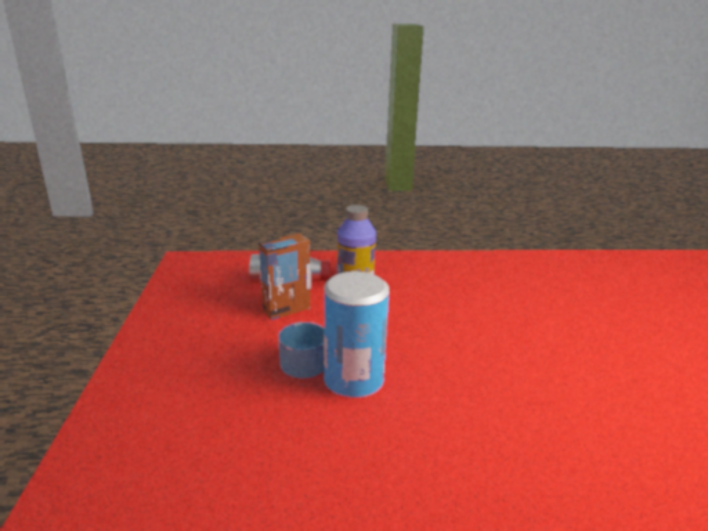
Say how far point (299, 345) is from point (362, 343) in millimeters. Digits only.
131
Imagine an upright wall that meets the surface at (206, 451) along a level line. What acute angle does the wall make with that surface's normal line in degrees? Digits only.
0
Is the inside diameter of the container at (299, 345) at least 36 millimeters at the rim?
Yes.
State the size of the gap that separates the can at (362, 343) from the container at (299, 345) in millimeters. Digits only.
5
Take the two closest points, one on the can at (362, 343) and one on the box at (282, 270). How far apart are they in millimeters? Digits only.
129
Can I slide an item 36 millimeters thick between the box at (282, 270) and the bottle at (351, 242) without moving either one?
Yes.
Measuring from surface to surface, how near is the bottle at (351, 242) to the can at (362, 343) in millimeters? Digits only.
179
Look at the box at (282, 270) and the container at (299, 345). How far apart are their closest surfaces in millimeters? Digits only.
76
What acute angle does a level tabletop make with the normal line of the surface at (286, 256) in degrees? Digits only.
0
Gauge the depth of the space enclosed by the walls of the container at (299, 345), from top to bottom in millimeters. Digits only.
30
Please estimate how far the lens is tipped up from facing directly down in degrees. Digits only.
64
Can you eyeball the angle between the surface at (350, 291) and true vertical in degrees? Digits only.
89
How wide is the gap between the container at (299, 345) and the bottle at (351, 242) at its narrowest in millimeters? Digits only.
161
